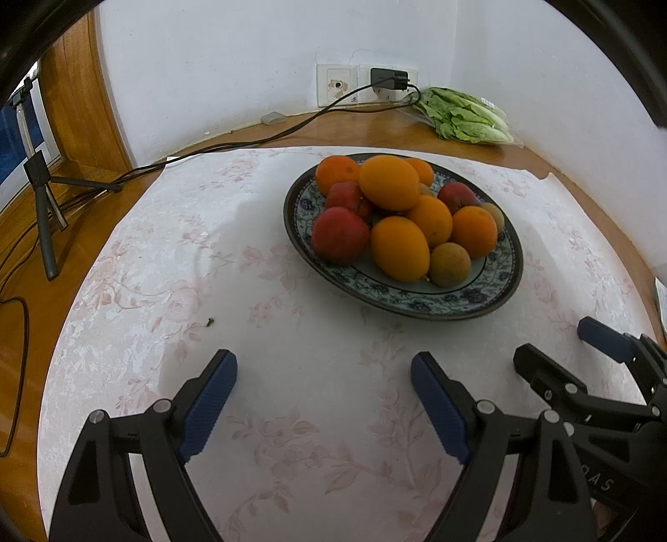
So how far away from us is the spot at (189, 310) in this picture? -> 13.7 cm.
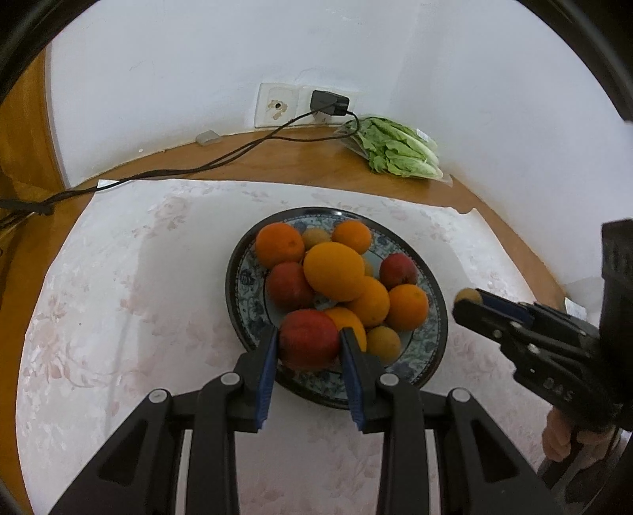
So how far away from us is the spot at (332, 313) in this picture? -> 14.0 cm.
